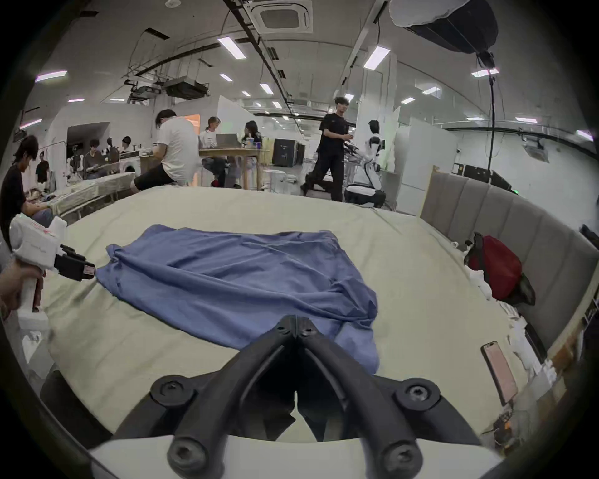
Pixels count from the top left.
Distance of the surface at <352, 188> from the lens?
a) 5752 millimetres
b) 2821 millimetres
b) 2821 millimetres
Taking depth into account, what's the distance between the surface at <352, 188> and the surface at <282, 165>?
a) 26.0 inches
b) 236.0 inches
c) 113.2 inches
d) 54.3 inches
b) 236.0 inches
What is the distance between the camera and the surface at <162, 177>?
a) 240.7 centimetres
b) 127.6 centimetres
b) 127.6 centimetres
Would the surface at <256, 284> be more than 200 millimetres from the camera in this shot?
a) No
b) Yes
b) Yes
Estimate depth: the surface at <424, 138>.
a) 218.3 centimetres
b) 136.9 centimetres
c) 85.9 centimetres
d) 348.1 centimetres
a) 218.3 centimetres
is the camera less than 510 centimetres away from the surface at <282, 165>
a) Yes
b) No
b) No
